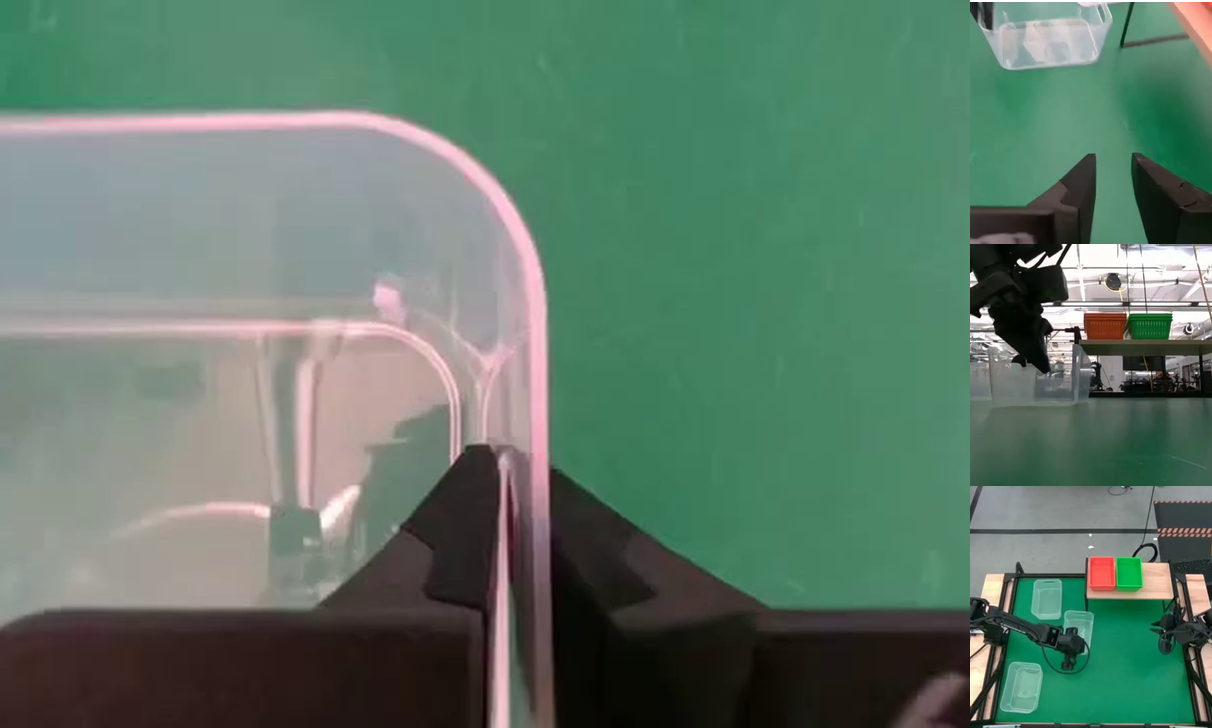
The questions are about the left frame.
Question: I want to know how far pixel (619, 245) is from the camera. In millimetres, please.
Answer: Approximately 170 millimetres.

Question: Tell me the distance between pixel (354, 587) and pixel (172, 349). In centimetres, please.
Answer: Roughly 11.8 centimetres.

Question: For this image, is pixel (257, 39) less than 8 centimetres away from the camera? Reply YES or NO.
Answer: NO

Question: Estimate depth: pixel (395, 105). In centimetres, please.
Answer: Pixel (395, 105) sits about 17.3 centimetres away.

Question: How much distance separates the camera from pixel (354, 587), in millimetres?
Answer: That's 62 millimetres.

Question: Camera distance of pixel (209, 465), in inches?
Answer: Somewhere near 6.0 inches.

